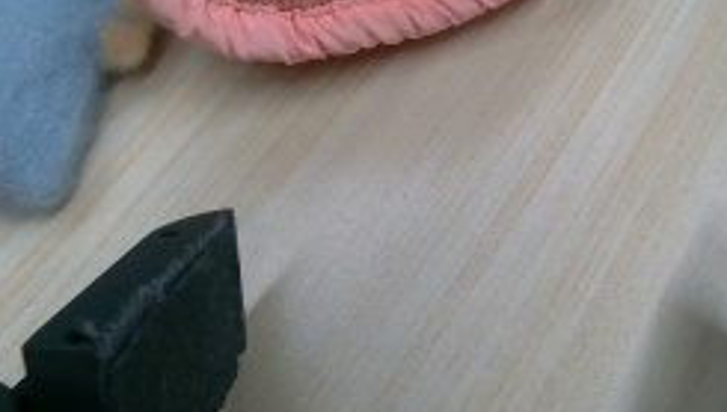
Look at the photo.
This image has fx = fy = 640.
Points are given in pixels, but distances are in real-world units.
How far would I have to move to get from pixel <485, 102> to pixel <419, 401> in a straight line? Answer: Estimated: 5.8 cm.
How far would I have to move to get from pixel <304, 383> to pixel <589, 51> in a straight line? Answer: Estimated: 8.4 cm.
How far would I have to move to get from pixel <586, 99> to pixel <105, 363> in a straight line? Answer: Estimated: 9.5 cm.
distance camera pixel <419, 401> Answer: 9.7 cm or so.
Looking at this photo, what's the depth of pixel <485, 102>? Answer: Depth: 12.2 cm.
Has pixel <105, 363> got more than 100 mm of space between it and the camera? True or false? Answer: False
